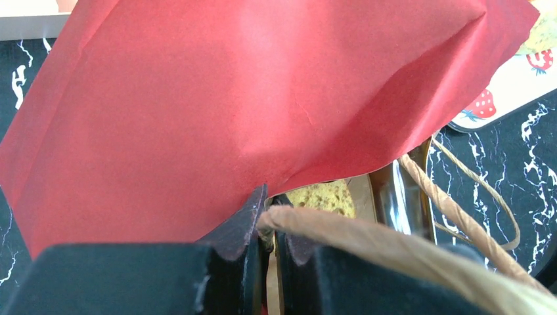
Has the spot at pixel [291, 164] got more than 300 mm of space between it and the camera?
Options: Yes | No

No

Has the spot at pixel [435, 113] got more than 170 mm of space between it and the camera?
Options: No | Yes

No

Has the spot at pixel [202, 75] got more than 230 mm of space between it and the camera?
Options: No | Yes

No

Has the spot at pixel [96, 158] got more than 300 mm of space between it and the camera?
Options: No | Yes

No

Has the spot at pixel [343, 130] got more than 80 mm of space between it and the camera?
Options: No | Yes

Yes

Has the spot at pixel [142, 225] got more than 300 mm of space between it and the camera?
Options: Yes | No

No

